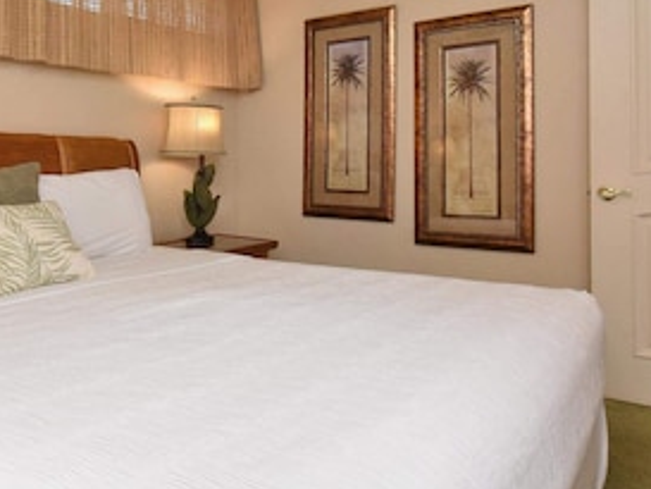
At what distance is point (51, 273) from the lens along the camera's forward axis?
83.1 inches

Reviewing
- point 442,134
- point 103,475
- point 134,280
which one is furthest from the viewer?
point 442,134

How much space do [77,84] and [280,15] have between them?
148 cm

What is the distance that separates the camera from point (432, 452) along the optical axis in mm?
1056

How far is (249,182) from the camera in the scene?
169 inches

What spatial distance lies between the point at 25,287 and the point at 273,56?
257 cm

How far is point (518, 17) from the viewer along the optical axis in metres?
3.31

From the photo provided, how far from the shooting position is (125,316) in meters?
1.75

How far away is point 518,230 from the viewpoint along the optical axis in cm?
346

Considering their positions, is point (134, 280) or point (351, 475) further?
point (134, 280)

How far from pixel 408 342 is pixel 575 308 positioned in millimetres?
711

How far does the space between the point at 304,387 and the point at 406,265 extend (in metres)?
2.55

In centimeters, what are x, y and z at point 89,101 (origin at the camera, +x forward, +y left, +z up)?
(322, 125, 76)

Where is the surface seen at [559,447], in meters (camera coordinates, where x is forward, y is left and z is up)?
(1.45, -0.45, -0.39)

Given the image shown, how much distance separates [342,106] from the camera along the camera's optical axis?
3874 mm

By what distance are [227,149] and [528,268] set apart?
6.46 ft

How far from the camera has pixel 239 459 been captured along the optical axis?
0.95 metres

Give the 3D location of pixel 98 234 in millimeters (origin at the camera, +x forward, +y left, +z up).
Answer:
(2663, 971, 44)

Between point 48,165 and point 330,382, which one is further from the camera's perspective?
point 48,165

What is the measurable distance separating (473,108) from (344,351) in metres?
2.32

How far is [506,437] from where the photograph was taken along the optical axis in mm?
1215

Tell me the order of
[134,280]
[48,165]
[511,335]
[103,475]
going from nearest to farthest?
[103,475] → [511,335] → [134,280] → [48,165]

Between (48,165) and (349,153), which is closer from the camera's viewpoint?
(48,165)
